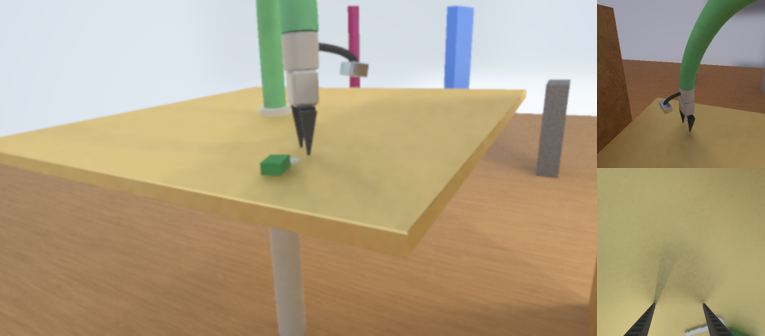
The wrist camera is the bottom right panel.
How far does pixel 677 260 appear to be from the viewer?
126 millimetres

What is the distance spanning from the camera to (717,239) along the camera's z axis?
12.3cm

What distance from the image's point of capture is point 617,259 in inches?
4.84

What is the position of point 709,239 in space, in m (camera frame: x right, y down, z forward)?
(0.034, -0.014, 0.123)

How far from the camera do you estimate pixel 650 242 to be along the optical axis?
4.76 inches

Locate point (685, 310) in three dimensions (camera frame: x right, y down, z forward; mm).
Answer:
(6, 77, 139)

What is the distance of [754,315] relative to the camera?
0.477 feet

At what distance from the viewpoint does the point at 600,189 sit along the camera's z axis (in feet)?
0.356

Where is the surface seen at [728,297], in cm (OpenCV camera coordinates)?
(6.1, 5.9, 13.8)

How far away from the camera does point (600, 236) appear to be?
11.7cm

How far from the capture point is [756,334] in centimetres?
15.2

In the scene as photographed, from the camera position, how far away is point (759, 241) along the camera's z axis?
0.126 metres
